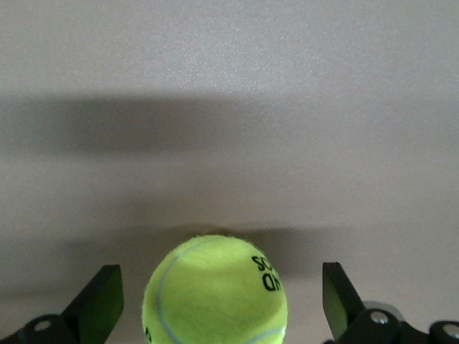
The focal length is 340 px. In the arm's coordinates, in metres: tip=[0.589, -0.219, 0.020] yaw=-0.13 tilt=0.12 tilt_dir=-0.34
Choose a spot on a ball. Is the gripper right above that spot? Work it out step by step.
Ball: pixel (215, 302)
Going straight down, the gripper lands at: (223, 273)
Error right in the image ≈ -0.004 m
Error up in the image ≈ 0.000 m
Image right, in the arm's axes = (cos(yaw), sin(yaw)) = (cos(-0.13), sin(-0.13)) = (0.992, -0.130)
Image up, in the arm's axes = (-sin(yaw), cos(yaw)) = (0.130, 0.992)
Move = error right · image right + error up · image up = -0.004 · (0.992, -0.130) + 0.000 · (0.130, 0.992) = (-0.004, 0.001) m
New position = tip + move = (0.589, -0.219) + (-0.004, 0.001) = (0.585, -0.218) m
Length of the move = √((-0.004)² + 0.001²) = 0.004 m
Lined up (within 0.02 m)? 0.004 < 0.02, so yes
